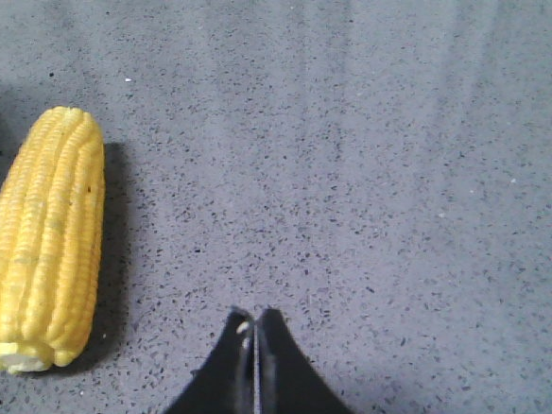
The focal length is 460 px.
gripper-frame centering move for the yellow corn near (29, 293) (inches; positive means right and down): (-3.4, 0.8)
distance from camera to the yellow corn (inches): 7.1
